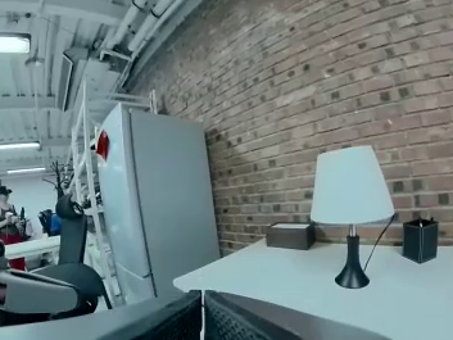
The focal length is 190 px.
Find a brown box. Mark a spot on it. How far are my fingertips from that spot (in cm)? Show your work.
Where the fingertips would meet: at (189, 285), depth: about 10.7 cm
Brown box: at (289, 238), depth: about 80.2 cm
Ahead = object depth - fingertip depth = 80.2 - 10.7 = 69.5 cm
Right of the fingertips: about 39.5 cm
Down from the fingertips: about 13.7 cm
Distance = sqrt(ahead^2 + right^2 + down^2) = sqrt(69.5^2 + 39.5^2 + 13.7^2) = 81.1 cm
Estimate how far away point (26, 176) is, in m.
3.94
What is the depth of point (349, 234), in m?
0.45
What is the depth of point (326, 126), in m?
0.74
